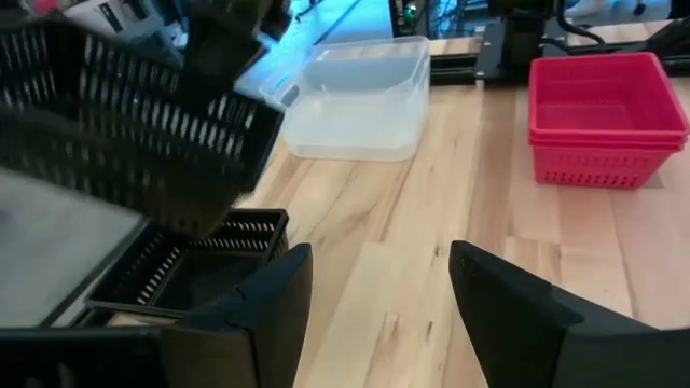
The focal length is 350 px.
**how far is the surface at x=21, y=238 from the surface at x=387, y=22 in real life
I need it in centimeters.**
302.8 cm

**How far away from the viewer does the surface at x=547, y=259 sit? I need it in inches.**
11.6 in

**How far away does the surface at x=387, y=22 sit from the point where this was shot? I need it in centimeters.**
301.1 cm

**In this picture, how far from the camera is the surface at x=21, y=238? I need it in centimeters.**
202.2 cm

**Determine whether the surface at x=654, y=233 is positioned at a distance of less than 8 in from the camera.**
No

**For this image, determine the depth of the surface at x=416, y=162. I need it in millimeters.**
426 mm

